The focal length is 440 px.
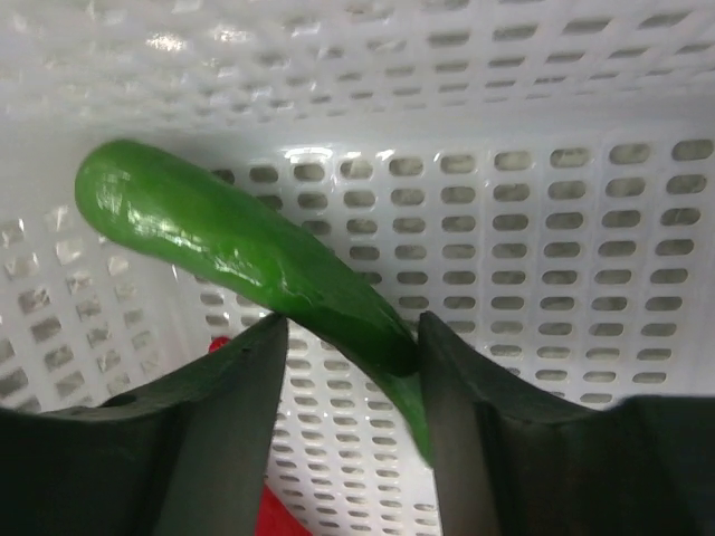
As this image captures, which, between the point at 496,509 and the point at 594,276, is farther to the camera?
the point at 594,276

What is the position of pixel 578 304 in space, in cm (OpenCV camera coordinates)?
(6.9, 1.3, 14.3)

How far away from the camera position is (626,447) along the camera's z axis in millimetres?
34

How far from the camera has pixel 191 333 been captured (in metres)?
0.18

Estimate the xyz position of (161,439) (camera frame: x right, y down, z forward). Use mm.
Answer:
(-28, 24, 60)

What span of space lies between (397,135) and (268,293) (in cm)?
6.0

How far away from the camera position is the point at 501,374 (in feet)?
0.30

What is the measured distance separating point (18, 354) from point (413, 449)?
14.3 centimetres

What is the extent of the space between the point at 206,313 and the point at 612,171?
150 mm

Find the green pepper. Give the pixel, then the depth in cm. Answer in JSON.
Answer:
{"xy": [222, 251], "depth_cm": 12.2}

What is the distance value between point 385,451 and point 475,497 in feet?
0.41

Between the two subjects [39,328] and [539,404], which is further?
[39,328]

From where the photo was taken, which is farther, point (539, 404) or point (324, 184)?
point (324, 184)

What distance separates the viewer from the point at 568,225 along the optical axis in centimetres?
13.4

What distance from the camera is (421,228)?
143mm

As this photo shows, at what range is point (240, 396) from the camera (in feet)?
0.31

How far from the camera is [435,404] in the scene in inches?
4.12

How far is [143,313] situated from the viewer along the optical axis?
16.4cm
